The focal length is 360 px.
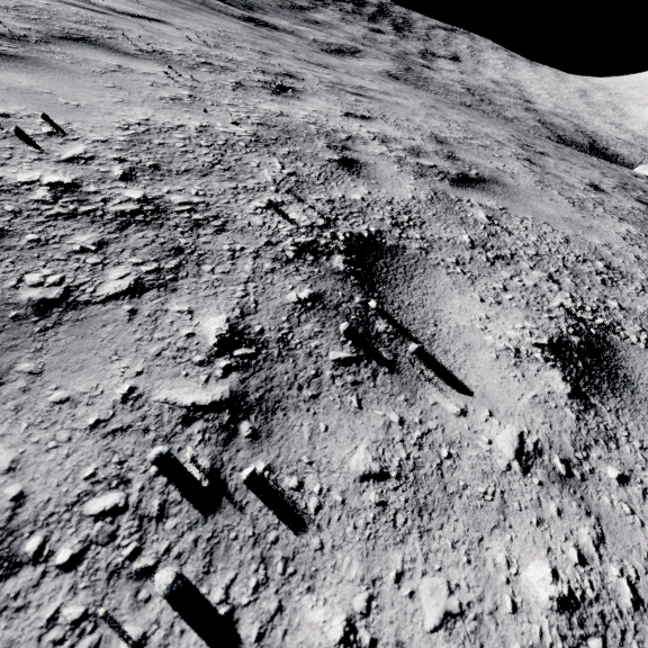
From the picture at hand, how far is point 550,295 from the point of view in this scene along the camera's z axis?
198 cm

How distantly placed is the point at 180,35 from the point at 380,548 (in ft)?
24.6

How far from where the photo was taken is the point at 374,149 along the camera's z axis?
3368mm

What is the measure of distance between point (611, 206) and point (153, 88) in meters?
5.42

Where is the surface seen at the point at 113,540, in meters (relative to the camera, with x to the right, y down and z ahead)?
(-0.39, 0.40, 0.65)

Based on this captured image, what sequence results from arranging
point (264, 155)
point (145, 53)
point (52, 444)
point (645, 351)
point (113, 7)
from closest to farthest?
point (52, 444) < point (645, 351) < point (264, 155) < point (145, 53) < point (113, 7)

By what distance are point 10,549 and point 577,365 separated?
1.86m

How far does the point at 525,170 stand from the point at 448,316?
4.66m

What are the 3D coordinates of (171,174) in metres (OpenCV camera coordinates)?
(-0.76, -0.74, 1.80)

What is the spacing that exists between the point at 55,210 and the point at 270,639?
1505 millimetres

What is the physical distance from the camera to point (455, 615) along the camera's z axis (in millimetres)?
712

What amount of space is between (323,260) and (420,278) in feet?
1.58

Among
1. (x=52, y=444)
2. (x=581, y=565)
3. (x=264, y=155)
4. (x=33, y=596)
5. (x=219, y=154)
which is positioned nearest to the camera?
(x=33, y=596)

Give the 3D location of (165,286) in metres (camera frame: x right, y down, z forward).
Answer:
(-0.53, -0.13, 1.19)

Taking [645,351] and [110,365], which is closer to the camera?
[110,365]

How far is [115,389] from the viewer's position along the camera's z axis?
869mm

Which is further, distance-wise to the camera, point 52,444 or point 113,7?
point 113,7

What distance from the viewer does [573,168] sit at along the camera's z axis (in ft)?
24.3

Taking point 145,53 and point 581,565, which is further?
point 145,53

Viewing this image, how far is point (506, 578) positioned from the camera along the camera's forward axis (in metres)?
0.79

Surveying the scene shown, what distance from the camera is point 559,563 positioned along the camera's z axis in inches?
33.6

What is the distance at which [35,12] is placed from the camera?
3.83m

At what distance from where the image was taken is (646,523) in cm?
101
